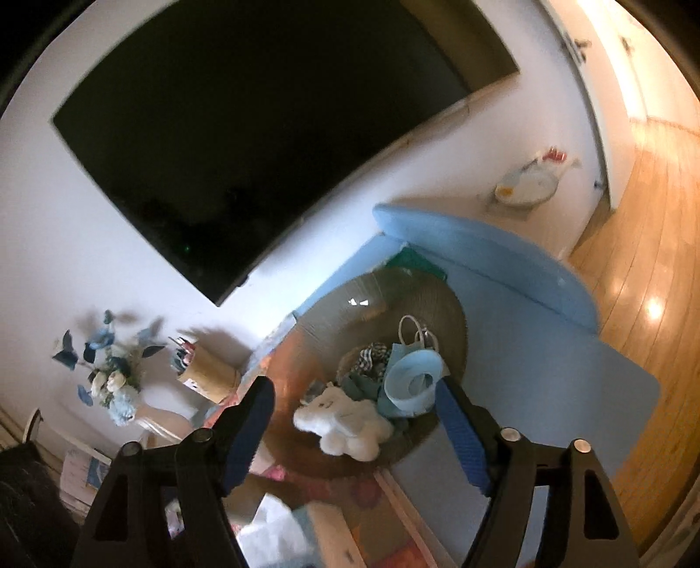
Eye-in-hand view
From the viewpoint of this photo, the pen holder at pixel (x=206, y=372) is four hundred eighty-five millimetres away.
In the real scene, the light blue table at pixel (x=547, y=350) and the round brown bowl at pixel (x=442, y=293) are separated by one hundred thirty-three millimetres, point to point.
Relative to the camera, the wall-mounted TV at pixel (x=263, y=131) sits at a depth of three hundred thirty-one millimetres.
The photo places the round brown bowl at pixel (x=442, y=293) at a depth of two hundred seventy-five millimetres.
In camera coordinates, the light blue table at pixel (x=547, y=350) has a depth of two hundred twenty-eight millimetres.
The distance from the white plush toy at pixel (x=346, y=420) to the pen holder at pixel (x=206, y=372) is three hundred seventy-six millimetres.
